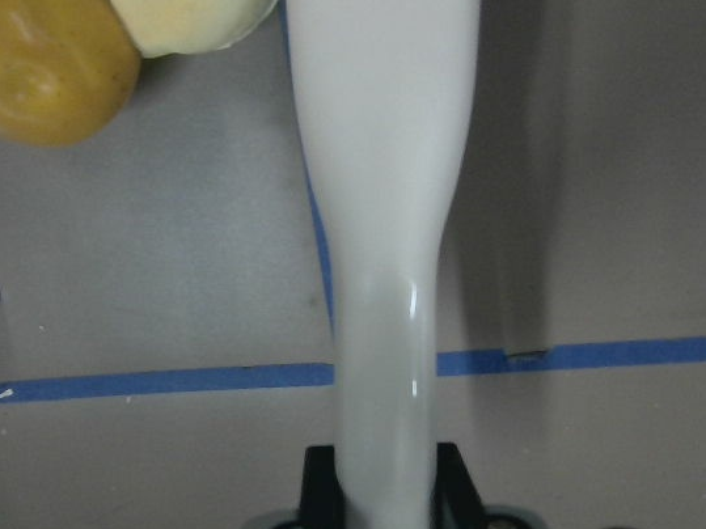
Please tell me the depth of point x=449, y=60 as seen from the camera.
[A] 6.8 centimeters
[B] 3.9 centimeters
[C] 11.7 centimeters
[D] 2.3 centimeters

[C]

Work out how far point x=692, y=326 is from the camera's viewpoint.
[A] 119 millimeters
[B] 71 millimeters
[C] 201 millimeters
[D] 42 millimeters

[C]

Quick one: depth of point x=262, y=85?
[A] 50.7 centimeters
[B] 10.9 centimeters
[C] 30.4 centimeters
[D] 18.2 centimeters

[D]

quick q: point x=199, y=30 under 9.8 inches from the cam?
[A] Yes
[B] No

[A]

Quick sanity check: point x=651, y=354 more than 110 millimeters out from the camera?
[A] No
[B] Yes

[B]

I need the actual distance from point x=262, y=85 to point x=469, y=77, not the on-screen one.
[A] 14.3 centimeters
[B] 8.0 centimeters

[B]

